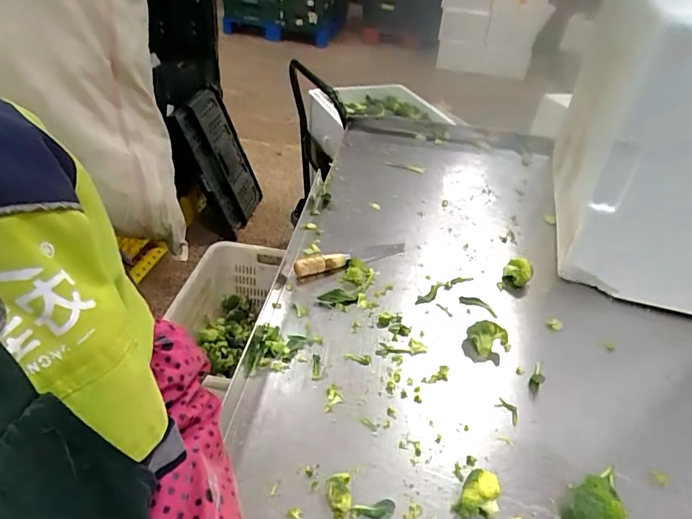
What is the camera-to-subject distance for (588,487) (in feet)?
1.641

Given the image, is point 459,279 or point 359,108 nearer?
point 459,279

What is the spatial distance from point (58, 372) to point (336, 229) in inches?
27.34

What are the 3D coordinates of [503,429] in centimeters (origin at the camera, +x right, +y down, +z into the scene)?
(18.8, 20.3, 59.0)

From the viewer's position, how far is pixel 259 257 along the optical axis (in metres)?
1.644

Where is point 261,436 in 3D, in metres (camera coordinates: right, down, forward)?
(-0.096, 0.201, 0.559)

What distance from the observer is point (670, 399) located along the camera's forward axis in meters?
0.651

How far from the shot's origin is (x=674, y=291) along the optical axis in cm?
74.4

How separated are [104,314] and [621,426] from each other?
0.624 m

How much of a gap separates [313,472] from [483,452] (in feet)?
0.639

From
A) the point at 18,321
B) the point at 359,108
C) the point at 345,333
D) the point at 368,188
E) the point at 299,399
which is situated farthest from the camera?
the point at 359,108

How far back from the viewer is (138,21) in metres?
1.391

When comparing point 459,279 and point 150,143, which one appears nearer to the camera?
point 459,279

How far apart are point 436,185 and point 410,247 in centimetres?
19.8

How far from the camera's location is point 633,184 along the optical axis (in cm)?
67.6

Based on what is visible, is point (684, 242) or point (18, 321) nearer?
point (18, 321)

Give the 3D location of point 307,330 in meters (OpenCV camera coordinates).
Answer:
(-0.054, 0.098, 0.681)

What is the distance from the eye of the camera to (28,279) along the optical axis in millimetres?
182

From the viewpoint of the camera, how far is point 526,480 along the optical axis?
53.8 cm

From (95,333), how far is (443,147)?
1053 mm

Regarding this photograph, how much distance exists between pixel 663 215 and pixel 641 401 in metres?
0.252

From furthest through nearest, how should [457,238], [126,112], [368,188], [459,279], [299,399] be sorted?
[126,112] → [368,188] → [457,238] → [459,279] → [299,399]

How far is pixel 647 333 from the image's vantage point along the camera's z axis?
0.750m
